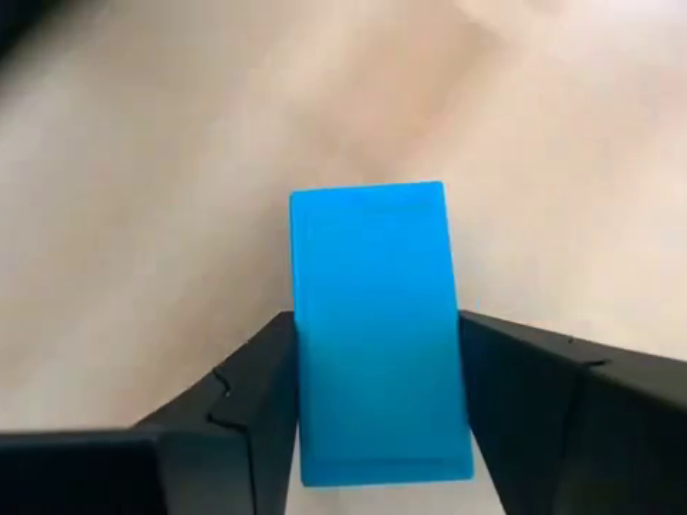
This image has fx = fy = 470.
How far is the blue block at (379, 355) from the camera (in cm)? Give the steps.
True size ≈ 6.3 cm
Opposite edges: (369, 187), (388, 484)
Size in the image = √((388 − 369)² + (484 − 187)²) = 298 px
Depth = focal length × true size / size in the image = 470 × 6.3 / 298 = 9.9 cm
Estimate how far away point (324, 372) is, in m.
0.096
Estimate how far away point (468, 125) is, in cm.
12.7
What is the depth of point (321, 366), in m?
0.097
